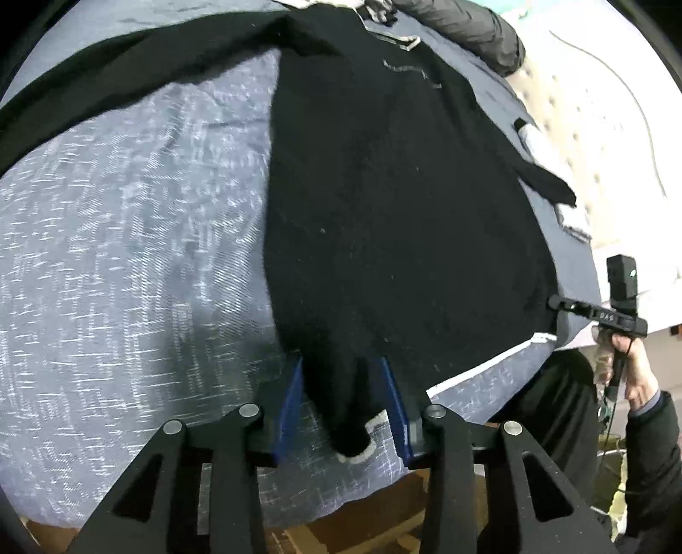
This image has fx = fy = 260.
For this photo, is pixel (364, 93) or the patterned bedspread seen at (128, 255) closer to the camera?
Should be the patterned bedspread seen at (128, 255).
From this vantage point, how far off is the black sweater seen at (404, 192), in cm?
Close to 21.9 cm.
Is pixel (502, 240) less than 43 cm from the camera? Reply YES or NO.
YES
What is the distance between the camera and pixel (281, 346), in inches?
It's about 5.5 in away.
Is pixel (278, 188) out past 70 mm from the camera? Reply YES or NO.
YES
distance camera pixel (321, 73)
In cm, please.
Roughly 21.8 cm.
